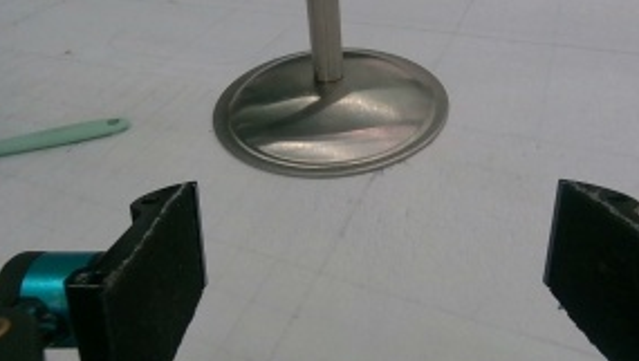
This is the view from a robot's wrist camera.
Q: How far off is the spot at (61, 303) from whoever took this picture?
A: 7.2 cm
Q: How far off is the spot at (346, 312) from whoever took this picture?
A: 19.3 cm
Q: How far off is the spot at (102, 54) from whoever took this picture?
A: 39.9 cm
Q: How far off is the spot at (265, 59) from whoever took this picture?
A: 36.9 cm
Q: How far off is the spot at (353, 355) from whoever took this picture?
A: 17.9 cm
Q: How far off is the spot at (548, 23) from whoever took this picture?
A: 37.7 cm
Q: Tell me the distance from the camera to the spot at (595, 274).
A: 8.6 cm
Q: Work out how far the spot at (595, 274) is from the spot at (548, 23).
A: 34.8 cm
